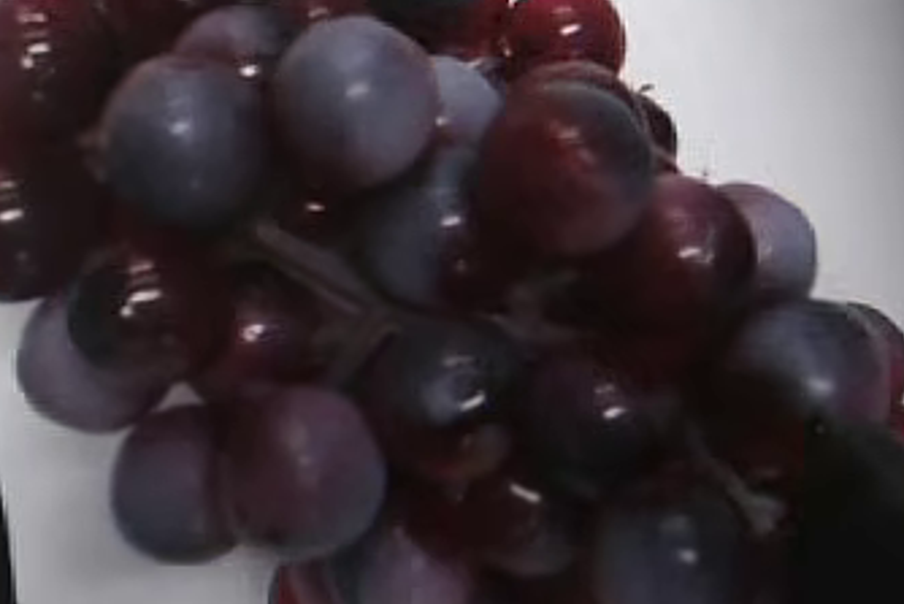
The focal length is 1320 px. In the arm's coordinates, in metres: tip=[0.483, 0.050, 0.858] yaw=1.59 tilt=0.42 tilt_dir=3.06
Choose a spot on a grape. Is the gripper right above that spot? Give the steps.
Grape: at (391, 307)
Where the gripper would land: (393, 488)
Offset right in the picture: about 0.000 m
Offset up in the picture: about 0.020 m
Picture right, in the arm's axes = (cos(yaw), sin(yaw)) = (cos(1.59), sin(1.59)) = (-0.019, 1.000)
Picture up, in the arm's axes = (-sin(yaw), cos(yaw)) = (-1.000, -0.019)
Move = offset right * picture right + offset up * picture up = 0.000 * (-0.019, 1.000) + 0.020 * (-1.000, -0.019) = (-0.020, 0.000) m
Target = tip + move = (0.483, 0.050) + (-0.020, 0.000) = (0.463, 0.050) m
Length of the move = sqrt((-0.020)^2 + 0.000^2) = 0.02000 m
Lined up (within 0.02 m)? 0.02000 >= 0.02, so no
